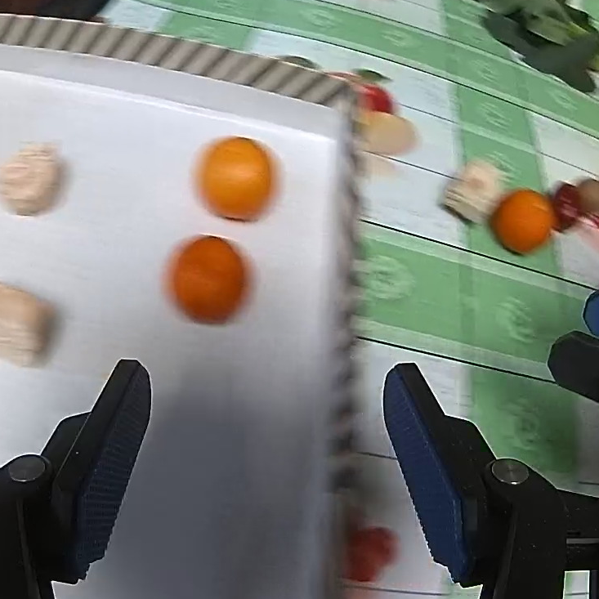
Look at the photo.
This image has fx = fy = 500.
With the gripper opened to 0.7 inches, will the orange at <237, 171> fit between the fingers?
Nope.
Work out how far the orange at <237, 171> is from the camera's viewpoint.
7.7 inches.
